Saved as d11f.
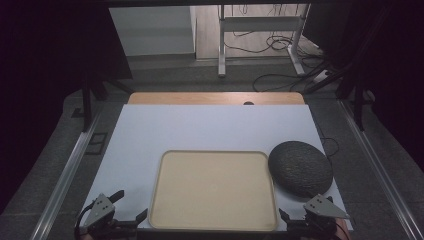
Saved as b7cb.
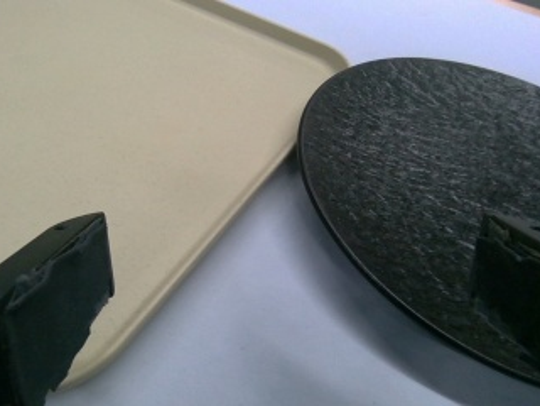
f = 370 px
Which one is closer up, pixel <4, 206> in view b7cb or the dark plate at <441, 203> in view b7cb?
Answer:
Going with pixel <4, 206> in view b7cb.
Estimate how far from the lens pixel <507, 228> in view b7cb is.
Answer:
Estimated at 7.9 cm.
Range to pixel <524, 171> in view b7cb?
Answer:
21.7 cm or so.
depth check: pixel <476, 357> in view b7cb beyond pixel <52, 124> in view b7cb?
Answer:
No
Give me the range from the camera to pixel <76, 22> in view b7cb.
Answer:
That's 26.5 cm.
